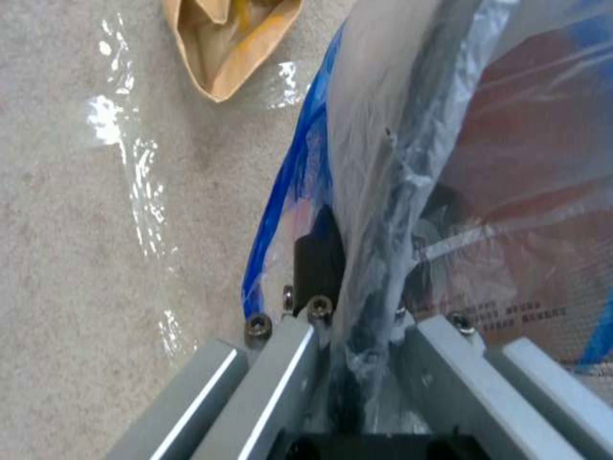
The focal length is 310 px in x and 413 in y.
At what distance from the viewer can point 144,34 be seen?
0.37 metres

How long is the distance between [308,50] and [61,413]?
46.9cm

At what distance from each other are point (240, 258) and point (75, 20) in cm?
28.0

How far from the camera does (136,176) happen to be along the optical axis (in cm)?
38.0

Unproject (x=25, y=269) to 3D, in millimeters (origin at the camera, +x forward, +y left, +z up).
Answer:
(354, 321, -36)

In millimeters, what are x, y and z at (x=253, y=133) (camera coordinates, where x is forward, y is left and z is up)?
(418, 69, 95)

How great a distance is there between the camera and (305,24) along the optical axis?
427 millimetres

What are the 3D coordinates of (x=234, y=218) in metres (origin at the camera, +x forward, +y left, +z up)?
(0.420, 0.096, 0.010)

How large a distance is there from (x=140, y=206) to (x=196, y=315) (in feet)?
0.42

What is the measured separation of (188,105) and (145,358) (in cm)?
25.0

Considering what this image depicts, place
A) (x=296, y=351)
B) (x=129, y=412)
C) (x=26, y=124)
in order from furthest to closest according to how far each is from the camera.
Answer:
(x=129, y=412) > (x=26, y=124) > (x=296, y=351)

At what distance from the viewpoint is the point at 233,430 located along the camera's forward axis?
64 millimetres

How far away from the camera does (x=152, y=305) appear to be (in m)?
0.40

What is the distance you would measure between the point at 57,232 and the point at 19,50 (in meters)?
0.15

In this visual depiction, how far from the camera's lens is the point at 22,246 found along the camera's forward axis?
1.153 ft

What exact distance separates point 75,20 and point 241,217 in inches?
9.85

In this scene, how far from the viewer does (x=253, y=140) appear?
1.374 feet

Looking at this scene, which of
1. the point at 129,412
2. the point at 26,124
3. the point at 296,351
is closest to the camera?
the point at 296,351

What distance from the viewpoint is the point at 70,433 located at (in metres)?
0.38

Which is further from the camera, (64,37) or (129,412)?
(129,412)

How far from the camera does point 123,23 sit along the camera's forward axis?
363mm

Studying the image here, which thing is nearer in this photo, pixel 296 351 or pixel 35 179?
pixel 296 351

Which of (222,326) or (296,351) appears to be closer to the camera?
(296,351)
